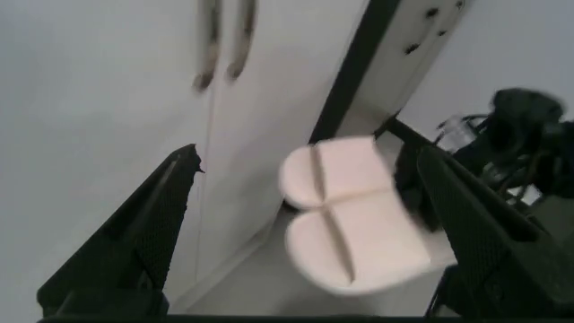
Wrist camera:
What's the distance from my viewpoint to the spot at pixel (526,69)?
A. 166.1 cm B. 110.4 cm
B
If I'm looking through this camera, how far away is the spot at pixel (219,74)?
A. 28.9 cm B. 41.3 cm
A
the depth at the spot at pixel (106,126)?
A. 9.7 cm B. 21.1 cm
B
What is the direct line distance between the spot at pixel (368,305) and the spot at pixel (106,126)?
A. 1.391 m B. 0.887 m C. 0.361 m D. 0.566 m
B
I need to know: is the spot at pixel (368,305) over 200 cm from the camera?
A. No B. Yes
A
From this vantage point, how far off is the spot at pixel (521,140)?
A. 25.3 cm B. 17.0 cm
A
